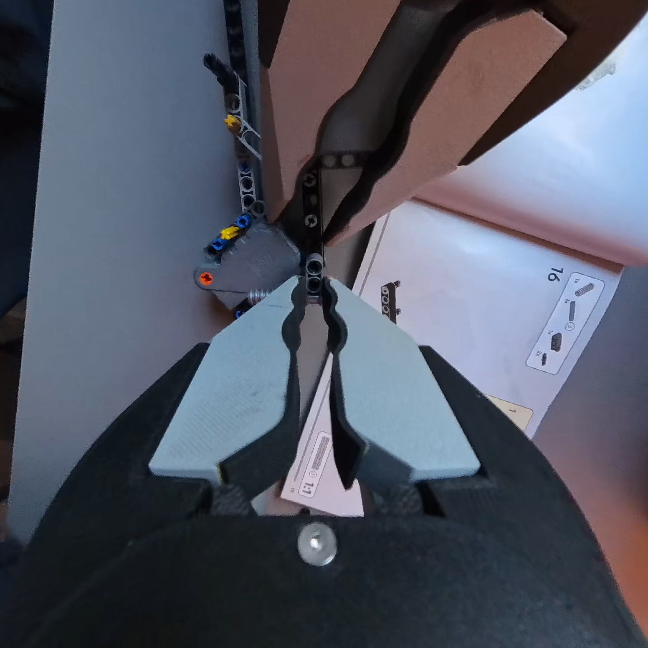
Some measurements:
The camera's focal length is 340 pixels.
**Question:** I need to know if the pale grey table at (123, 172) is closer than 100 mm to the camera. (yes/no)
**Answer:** No.

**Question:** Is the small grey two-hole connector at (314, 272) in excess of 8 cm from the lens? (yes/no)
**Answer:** Yes.

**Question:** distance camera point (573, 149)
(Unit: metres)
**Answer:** I'd estimate 0.152 m.

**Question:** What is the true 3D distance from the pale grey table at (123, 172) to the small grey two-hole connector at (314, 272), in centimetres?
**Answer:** 12.8 cm

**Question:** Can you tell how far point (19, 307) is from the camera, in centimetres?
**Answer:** It's roughly 30.6 cm from the lens.

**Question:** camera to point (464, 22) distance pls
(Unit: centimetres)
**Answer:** Depth: 8.6 cm.

